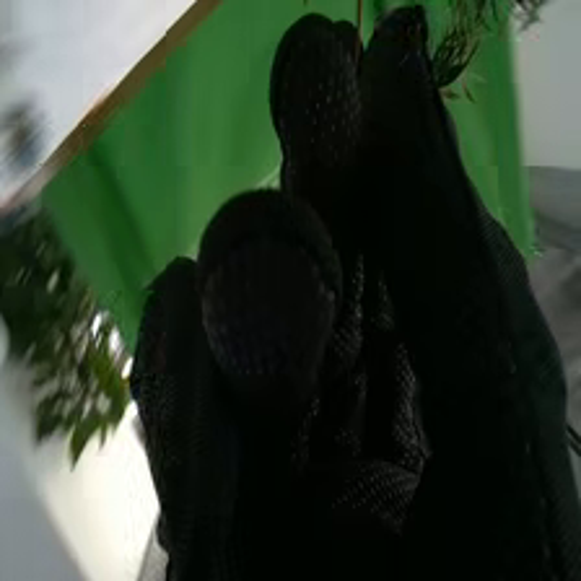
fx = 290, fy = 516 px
is point (40, 258) nearer to camera compared to point (182, 162)
Answer yes or no.

no

Where along the depth axis is point (141, 216), counting from the camera? Give it in m. Leave out the unit.

1.28

Between point (73, 348) and point (143, 237), how far is it? Give it in m. Leave out the unit.

1.72

Which has the larger depth value, point (143, 237) or point (66, 382)?

point (66, 382)

Using depth, how far is point (40, 258) from point (141, 216)? Give it in m. Leave out the unit.

1.70

What's the distance to point (73, 348) from the camera position? Give it in m. Leave out the unit.

2.47

Distance from camera to point (76, 203): does it exceed 2 meters? Answer yes or no.

no

